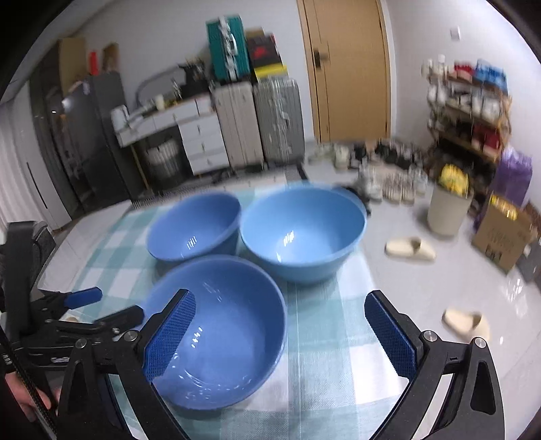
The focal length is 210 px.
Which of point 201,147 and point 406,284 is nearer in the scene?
point 406,284

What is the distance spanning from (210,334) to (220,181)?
5.199 feet

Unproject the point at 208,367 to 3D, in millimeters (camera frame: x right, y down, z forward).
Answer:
(-86, 159, 202)

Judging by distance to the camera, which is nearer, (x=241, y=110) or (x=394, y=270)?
(x=394, y=270)

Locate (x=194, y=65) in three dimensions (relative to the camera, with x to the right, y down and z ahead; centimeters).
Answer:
(-66.4, -131.8, 111.0)

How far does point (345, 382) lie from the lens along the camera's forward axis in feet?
0.595

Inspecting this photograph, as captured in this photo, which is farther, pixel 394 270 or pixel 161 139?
pixel 161 139

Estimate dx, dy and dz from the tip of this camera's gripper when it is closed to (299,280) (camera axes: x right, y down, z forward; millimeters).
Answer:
(24, 22, 131)

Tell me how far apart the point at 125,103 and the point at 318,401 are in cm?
266.8

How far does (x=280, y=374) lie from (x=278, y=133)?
161.8 cm

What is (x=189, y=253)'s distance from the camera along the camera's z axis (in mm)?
361

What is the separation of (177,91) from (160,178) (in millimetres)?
814

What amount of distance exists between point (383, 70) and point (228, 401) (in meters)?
2.607

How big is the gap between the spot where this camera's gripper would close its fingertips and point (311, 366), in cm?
14.3

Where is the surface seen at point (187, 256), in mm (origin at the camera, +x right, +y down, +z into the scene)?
(-119, 28, 247)

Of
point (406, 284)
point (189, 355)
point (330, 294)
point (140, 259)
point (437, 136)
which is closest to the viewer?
point (189, 355)

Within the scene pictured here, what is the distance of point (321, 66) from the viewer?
59.60 inches

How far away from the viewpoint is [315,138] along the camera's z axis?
2.044 m

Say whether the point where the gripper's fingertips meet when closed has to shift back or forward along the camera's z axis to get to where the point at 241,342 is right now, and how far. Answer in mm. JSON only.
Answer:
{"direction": "forward", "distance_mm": 97}

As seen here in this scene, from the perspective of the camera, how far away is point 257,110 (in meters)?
1.392

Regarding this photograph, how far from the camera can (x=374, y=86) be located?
5.340 feet

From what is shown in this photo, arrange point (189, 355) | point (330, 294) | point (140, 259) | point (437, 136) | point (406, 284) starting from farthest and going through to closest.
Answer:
1. point (437, 136)
2. point (406, 284)
3. point (140, 259)
4. point (330, 294)
5. point (189, 355)

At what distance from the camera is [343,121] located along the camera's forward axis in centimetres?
191.4

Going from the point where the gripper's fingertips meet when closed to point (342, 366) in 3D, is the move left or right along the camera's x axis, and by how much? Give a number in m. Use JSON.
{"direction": "right", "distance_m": 0.072}

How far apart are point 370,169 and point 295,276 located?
47.54 inches

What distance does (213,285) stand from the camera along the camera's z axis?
239 mm

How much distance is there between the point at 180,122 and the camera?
53.77 inches
